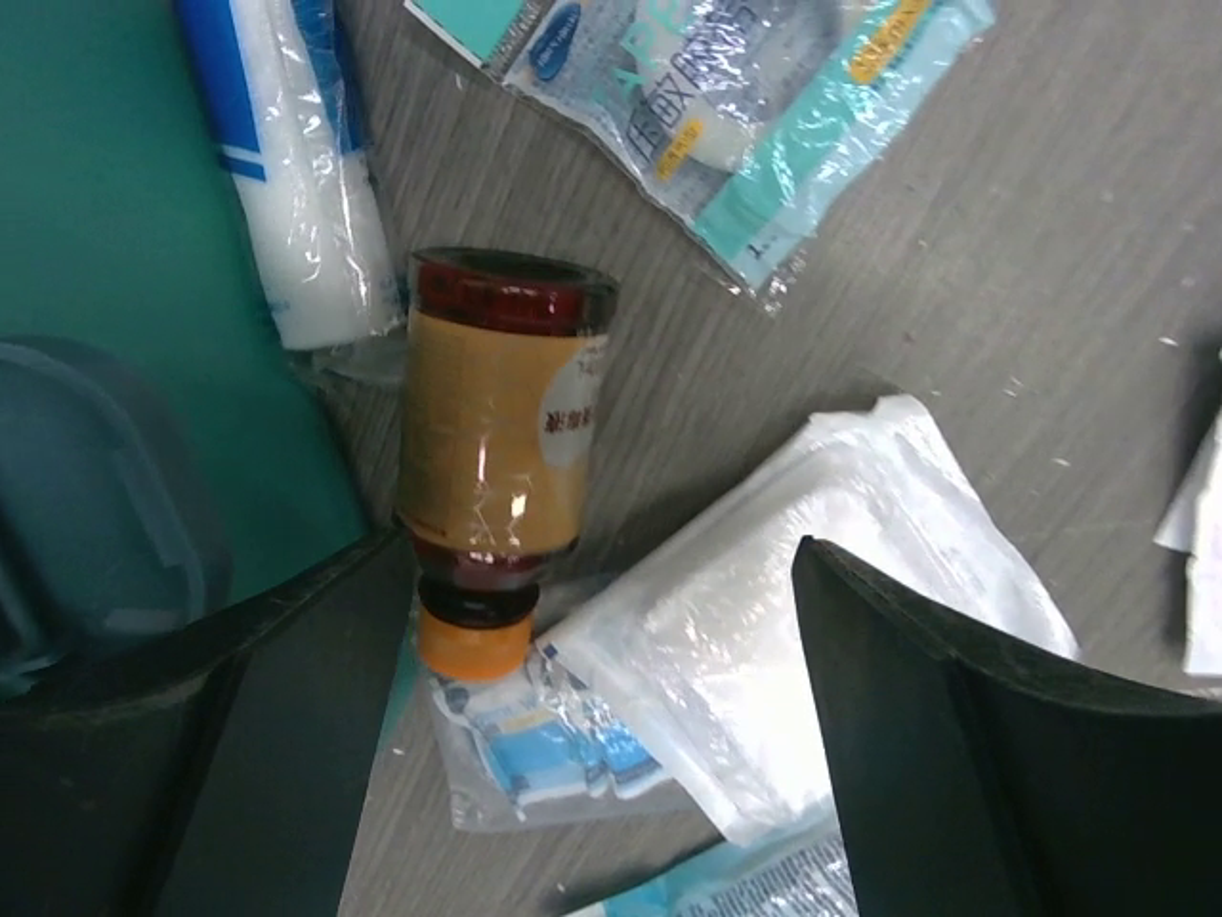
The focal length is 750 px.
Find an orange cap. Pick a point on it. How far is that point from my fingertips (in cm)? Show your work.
Where the fingertips would meet: at (600, 547), depth: about 14.9 cm
Orange cap: at (468, 654), depth: about 17.9 cm
Forward = object depth - fingertip depth = 17.9 - 14.9 = 3.0 cm
Right of the fingertips: about -3.2 cm
Down from the fingertips: about 2.9 cm
Distance = sqrt(forward^2 + right^2 + down^2) = sqrt(3.0^2 + (-3.2)^2 + 2.9^2) = 5.3 cm
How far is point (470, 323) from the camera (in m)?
0.145
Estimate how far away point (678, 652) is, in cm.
19.8
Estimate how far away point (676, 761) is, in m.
0.209
